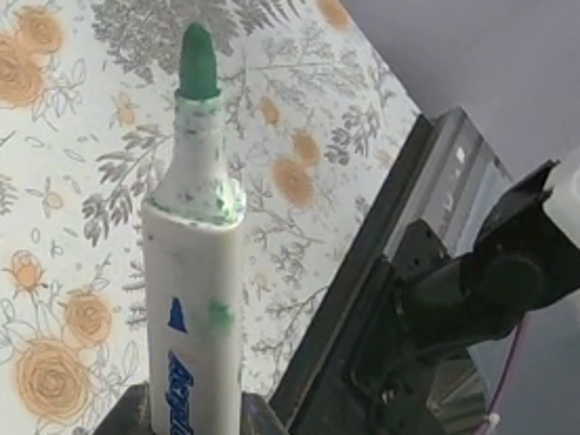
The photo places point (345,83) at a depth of seventy centimetres.
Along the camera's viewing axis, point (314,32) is seventy centimetres out.
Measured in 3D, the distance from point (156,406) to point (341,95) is fifty-nine centimetres.
